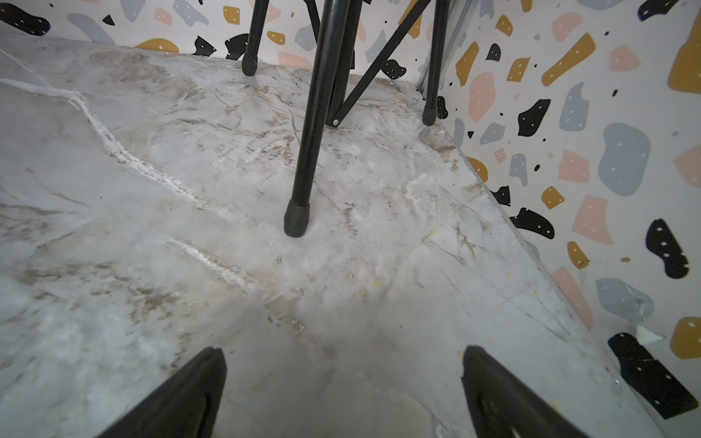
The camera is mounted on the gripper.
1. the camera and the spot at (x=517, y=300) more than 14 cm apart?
yes
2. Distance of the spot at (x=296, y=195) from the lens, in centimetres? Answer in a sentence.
In camera coordinates, the spot at (x=296, y=195) has a depth of 17.5 cm.
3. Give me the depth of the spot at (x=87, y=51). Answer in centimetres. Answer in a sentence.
The z-distance from the camera to the spot at (x=87, y=51) is 27.8 cm.
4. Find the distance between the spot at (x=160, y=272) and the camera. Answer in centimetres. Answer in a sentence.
The spot at (x=160, y=272) sits 15.5 cm from the camera.
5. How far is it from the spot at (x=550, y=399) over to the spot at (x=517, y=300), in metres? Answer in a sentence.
The distance separating the spot at (x=550, y=399) and the spot at (x=517, y=300) is roughly 0.062 m.
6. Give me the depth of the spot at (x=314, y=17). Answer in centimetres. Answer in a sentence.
The camera is separated from the spot at (x=314, y=17) by 33.7 cm.
